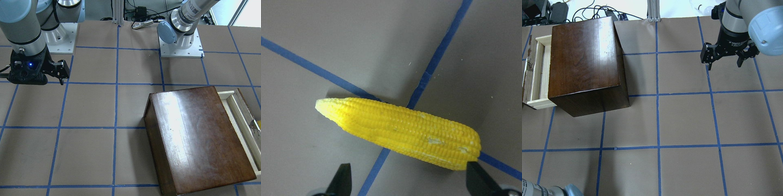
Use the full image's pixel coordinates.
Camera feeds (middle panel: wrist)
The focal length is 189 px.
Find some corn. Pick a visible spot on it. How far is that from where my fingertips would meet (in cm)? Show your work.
Where the fingertips would meet: at (407, 166), depth ~ 16.0 cm
Corn: at (399, 130), depth ~ 19.1 cm
Forward = object depth - fingertip depth = 19.1 - 16.0 = 3.1 cm
Right of the fingertips ~ -0.5 cm
Down from the fingertips ~ -2.6 cm
Distance = sqrt(forward**2 + right**2 + down**2) = sqrt(3.1**2 + (-0.5)**2 + (-2.6)**2) = 4.1 cm
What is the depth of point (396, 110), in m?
0.20
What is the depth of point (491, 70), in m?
0.22
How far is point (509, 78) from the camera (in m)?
0.22
